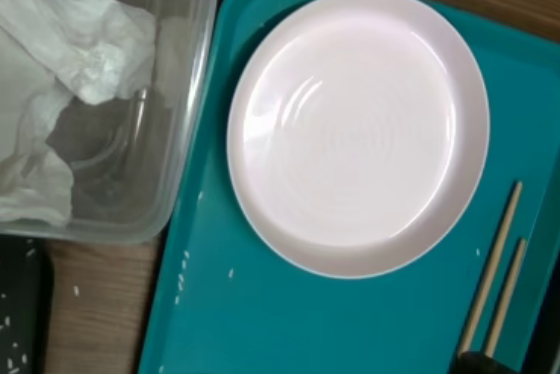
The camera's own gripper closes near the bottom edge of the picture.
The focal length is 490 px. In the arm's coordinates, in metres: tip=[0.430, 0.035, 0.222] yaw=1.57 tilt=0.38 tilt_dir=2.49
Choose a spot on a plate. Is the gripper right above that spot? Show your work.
Plate: at (359, 124)
Where the gripper would land: (146, 228)
Offset right in the picture ≈ 0.153 m
Offset up in the picture ≈ 0.045 m
Picture right, in the arm's axes = (cos(yaw), sin(yaw)) = (cos(1.57), sin(1.57)) = (0.001, 1.000)
Picture up, in the arm's axes = (-sin(yaw), cos(yaw)) = (-1.000, 0.001)
Move = offset right × picture right + offset up × picture up = 0.153 × (0.001, 1.000) + 0.045 × (-1.000, 0.001) = (-0.045, 0.153) m
Goal = tip + move = (0.430, 0.035) + (-0.045, 0.153) = (0.385, 0.188) m
Length of the move = √((-0.045)² + 0.153²) = 0.159 m
Lined up (within 0.02 m)? 0.159 ≥ 0.02, so no
